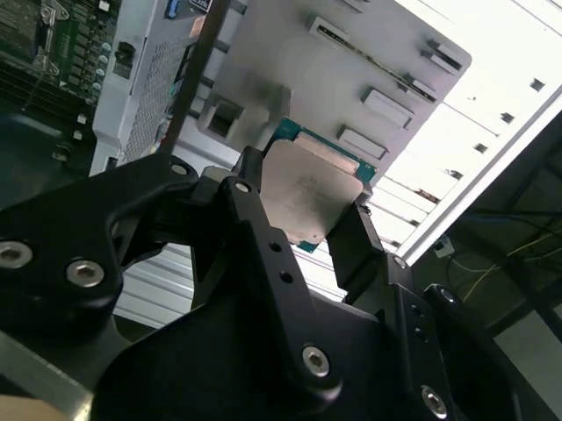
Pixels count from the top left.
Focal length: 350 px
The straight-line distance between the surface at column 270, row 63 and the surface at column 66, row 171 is twenty-three centimetres.
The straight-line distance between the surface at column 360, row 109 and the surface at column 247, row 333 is thirty-four centimetres.
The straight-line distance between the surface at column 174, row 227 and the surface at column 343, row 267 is seven centimetres.
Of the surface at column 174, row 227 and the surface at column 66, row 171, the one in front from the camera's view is the surface at column 174, row 227.
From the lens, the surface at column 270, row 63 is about thirty-five centimetres away.
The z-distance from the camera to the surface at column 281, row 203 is fifteen centimetres.
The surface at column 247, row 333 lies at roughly seven centimetres from the camera.
